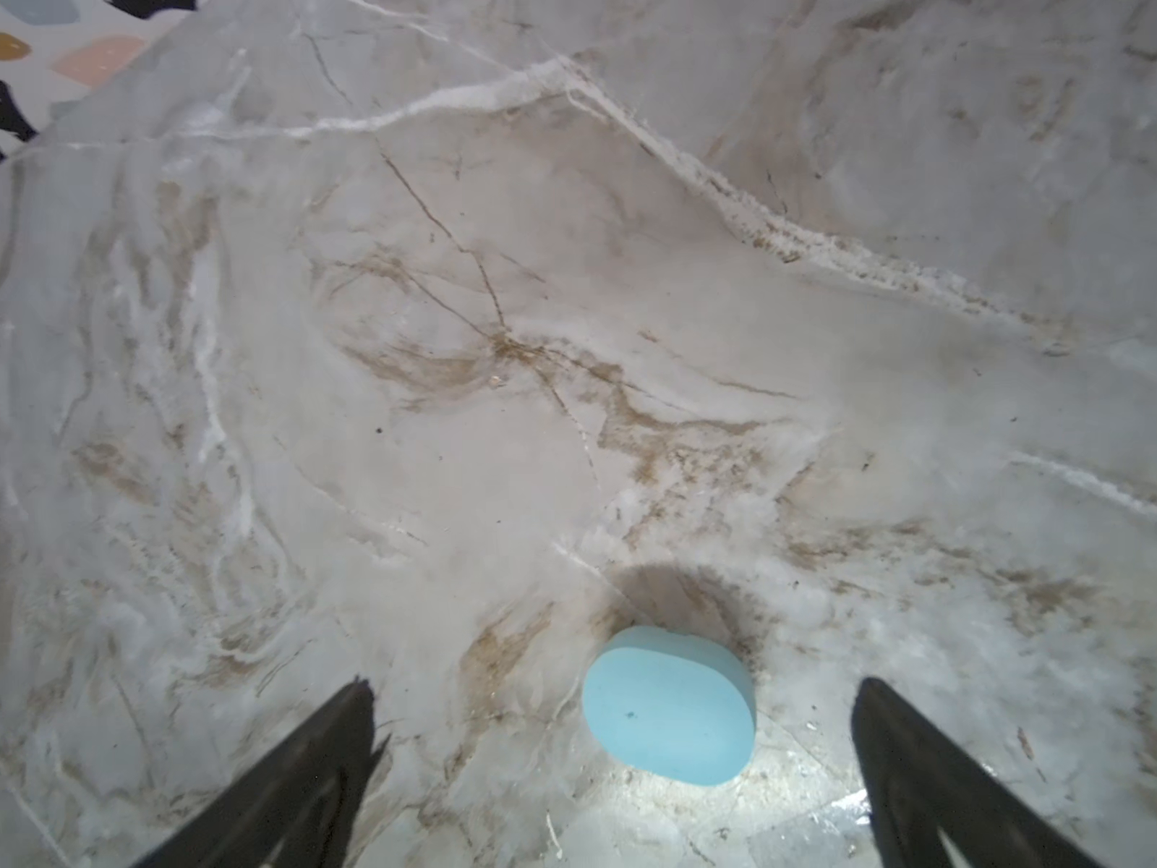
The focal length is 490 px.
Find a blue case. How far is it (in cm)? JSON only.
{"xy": [670, 707], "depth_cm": 16.3}
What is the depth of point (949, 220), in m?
0.15
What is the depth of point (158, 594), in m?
0.28
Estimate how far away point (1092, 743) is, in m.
0.15
